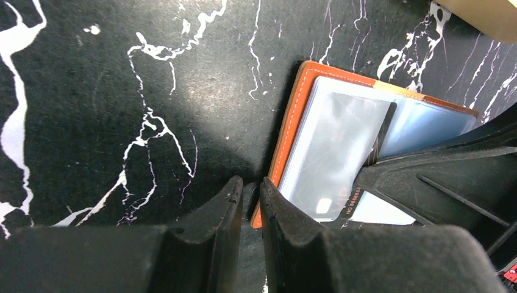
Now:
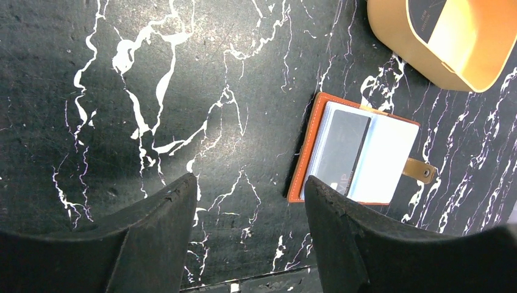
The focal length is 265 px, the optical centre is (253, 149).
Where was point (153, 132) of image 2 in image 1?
[25, 211]
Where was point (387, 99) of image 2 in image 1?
[414, 79]
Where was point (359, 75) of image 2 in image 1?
[376, 52]
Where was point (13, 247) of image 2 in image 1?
on the gripper
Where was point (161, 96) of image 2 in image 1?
[17, 153]
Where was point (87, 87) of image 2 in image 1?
out of view
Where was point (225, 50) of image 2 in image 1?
[129, 49]
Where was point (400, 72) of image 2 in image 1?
[438, 36]
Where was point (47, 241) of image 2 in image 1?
on the gripper
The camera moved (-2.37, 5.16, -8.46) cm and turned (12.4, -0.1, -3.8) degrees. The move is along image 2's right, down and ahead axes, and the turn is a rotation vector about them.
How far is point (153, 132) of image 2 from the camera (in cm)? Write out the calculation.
In image 1: (25, 211)
Lens distortion: small
Without the rotation = (25, 211) rotated by (-12.4, 0.1, 3.8) degrees = (4, 259)
Parallax in x = 4 - 153 = -149 px
Pixels from centre = 4 - 253 = -249 px
Depth = (focal length * move right - pixels from centre * move ahead) / parallax = (265 * (-2.37) - (-249) * (-8.46)) / (-149) = (-628.05 - 2106.54) / (-149) = -2734.59 / (-149) = 18.4 cm
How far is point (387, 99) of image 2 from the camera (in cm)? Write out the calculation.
In image 1: (414, 79)
Lens distortion: small
Without the rotation = (414, 79) rotated by (-12.4, 0.1, 3.8) degrees = (412, 148)
Parallax in y = 148 - 99 = 49 px
Pixels from centre = 148 - 149 = -1 px
Depth = (focal length * move down - pixels from centre * move ahead) / parallax = (265 * 5.16 - (-1) * (-8.46)) / 49 = (1367.4 - 8.46) / 49 = 1358.94 / 49 = 27.7 cm
